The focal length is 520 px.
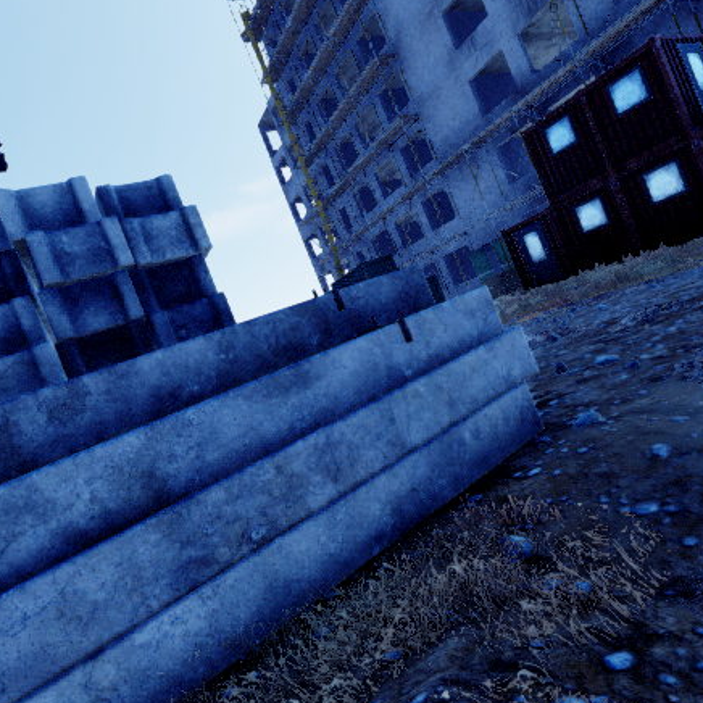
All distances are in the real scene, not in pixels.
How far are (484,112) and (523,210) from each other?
6.19 m

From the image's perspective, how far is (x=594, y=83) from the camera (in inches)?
521

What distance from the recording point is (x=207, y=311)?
4.33 metres

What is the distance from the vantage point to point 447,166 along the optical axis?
2987 cm

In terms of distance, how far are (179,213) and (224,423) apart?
2.34m

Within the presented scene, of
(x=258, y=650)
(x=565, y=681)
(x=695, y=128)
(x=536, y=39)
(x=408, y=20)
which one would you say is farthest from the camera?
(x=408, y=20)

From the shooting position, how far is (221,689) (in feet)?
7.68

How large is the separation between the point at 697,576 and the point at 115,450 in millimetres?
2396

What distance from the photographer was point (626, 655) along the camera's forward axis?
4.92 ft

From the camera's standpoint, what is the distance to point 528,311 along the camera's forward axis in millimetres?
12366

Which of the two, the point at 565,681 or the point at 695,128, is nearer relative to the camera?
the point at 565,681

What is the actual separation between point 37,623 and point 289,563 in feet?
3.34

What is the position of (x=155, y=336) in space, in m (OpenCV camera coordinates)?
(-1.48, -0.14, 4.19)

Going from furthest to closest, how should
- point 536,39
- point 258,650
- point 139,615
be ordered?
point 536,39 > point 258,650 > point 139,615

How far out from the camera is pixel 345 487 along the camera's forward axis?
291 cm

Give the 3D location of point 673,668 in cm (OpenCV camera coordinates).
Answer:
(89, 87, 141)

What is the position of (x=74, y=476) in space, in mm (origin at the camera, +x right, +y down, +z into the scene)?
(-1151, 516, 2383)

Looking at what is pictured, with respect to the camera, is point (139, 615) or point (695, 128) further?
point (695, 128)

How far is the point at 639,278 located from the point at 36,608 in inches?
405

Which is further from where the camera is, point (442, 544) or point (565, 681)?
point (442, 544)

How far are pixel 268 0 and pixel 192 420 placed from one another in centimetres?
4746

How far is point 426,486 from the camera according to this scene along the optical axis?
3.15m

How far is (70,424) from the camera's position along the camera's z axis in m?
2.95
